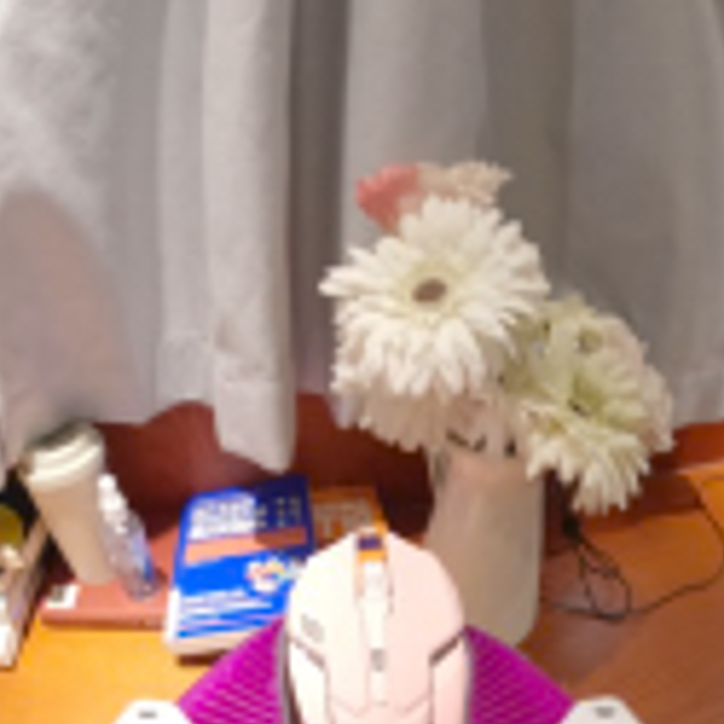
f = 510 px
At what distance from the camera does the point at (622,217) appear?
About 42.7 centimetres from the camera.

Let me know the depth of the point at (165,408).
Maybe 51.1 centimetres.

how far between the point at (107,286) and the point at (263,66)
It's about 21.3 centimetres.

Report the depth value at the point at (43,721).
29.3 centimetres or so.

Let me know the depth of the point at (414,327).
Somewhere near 25.1 centimetres.

distance the point at (640,651) and the point at (622,217)
Approximately 42.0 centimetres.

Can you estimate how far the point at (414,327) is from the point at (165,408)?
Estimated: 35.7 centimetres.

